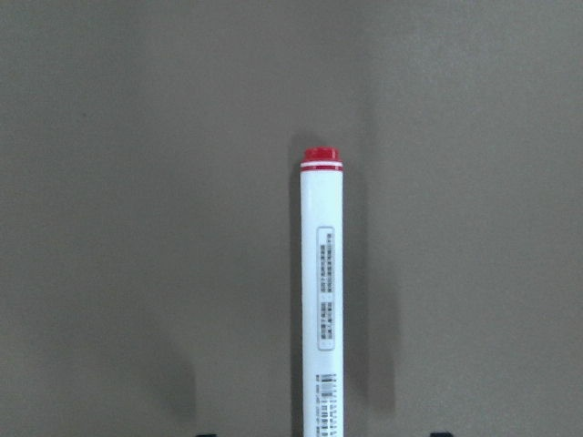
Q: Depth to the spot at pixel (x=452, y=163), please. (Unit: cm) Round it. Write numbers in words.
A: Seventeen centimetres
Q: From this vantage point, how far off is the spot at pixel (x=250, y=391) (cm)? Round it. Write numbers in words.
A: Sixteen centimetres
Q: how far away is the spot at pixel (x=41, y=274) from the camera in this shot
(Unit: cm) Round it. Write numbers in words.
A: Sixteen centimetres
Q: Estimate, in the real 3D scene, the distance from the spot at pixel (x=250, y=391) to the spot at pixel (x=179, y=278). (Unit: cm) Round it. Write numbers in words.
A: Five centimetres
